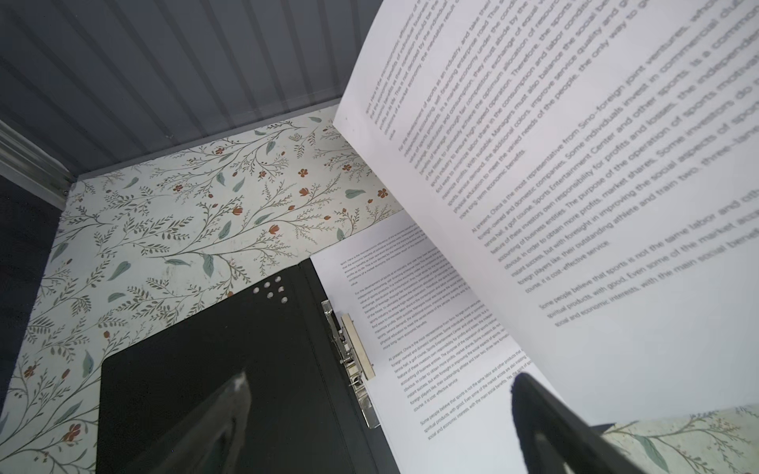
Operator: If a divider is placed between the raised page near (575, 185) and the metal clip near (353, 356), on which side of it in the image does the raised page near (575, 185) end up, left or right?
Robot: Right.
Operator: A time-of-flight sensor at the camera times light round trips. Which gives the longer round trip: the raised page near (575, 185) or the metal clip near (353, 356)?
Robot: The metal clip.
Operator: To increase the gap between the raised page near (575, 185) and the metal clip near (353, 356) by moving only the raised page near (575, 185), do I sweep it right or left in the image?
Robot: Right.
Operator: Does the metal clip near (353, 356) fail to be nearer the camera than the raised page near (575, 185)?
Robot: Yes.
